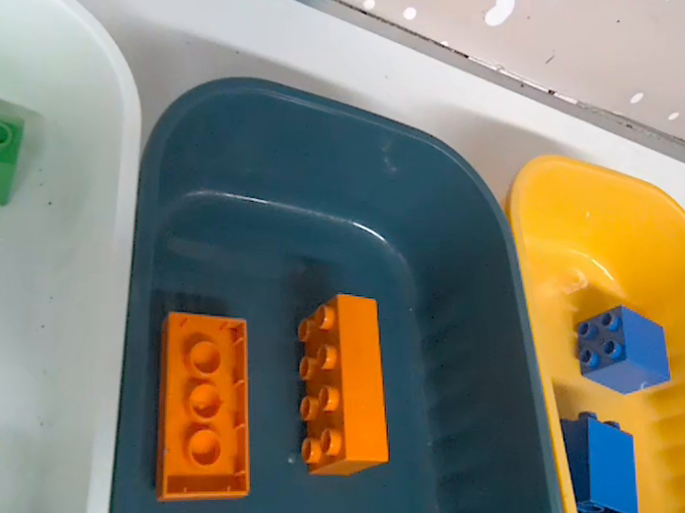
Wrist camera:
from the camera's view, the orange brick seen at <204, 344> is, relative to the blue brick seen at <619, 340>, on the left.
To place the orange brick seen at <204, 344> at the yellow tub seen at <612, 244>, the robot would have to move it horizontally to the right in the image.
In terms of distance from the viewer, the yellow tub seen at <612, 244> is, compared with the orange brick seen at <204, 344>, farther.
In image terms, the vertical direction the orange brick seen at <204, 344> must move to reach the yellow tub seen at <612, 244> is up.
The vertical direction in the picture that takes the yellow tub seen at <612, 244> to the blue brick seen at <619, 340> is down.
